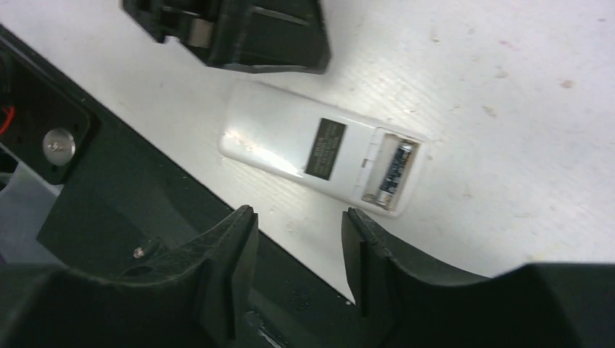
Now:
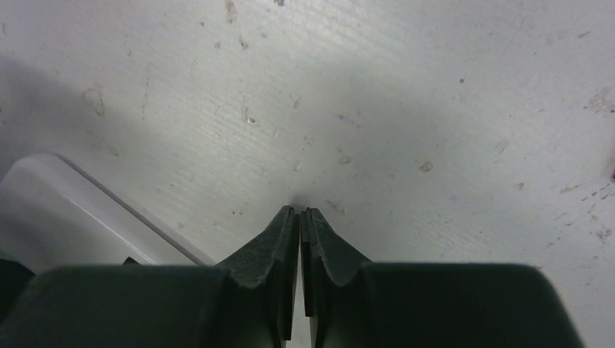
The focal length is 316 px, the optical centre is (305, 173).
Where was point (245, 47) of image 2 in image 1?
out of view
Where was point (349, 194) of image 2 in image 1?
[502, 102]
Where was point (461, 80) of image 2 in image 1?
[602, 19]
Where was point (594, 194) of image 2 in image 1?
out of view
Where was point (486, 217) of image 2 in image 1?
out of view
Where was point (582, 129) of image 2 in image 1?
out of view
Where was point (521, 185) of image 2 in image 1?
out of view
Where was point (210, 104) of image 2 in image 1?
[407, 28]
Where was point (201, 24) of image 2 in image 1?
out of view
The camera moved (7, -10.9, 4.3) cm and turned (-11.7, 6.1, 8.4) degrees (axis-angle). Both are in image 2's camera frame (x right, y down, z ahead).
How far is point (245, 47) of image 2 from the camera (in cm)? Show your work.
Match in image 1: out of view, so can't triangulate
Depth by eye ≈ 13.2 cm
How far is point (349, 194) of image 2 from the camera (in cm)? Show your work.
Match in image 1: (502, 102)
Lens distortion: small
Corrected for the turn = (502, 102) rotated by (11.7, -6.1, -8.4) degrees = (454, 9)
Shift in y = 9 − 194 = -185 px
Pixels from centre = 9 − 173 = -164 px
Depth = (focal length × move down − pixels from centre × move ahead) / shift = (316 × (-10.9) − (-164) × 4.3) / (-185) = (-3444.4 − (-705.2)) / (-185) = -2739.2 / (-185) = 14.8 cm
